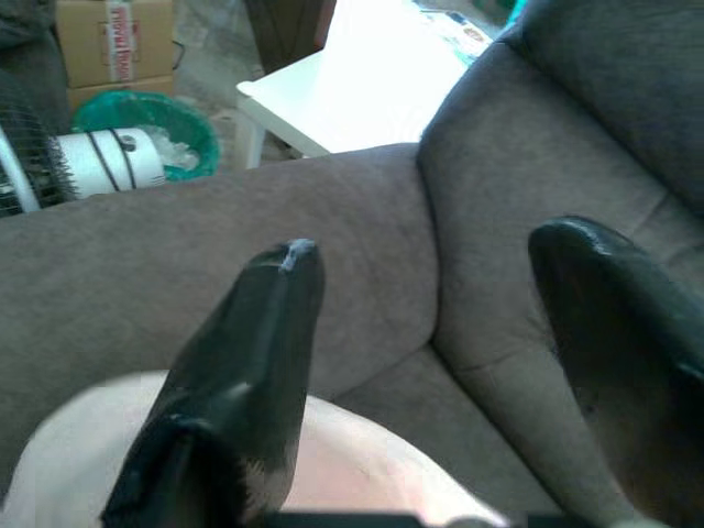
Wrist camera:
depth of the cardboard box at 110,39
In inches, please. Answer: The z-distance from the camera to the cardboard box at 110,39 is 34.2 in.
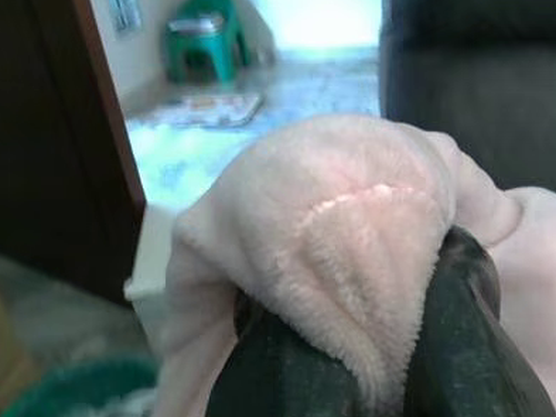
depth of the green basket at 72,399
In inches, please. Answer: The z-distance from the camera to the green basket at 72,399 is 36.9 in.
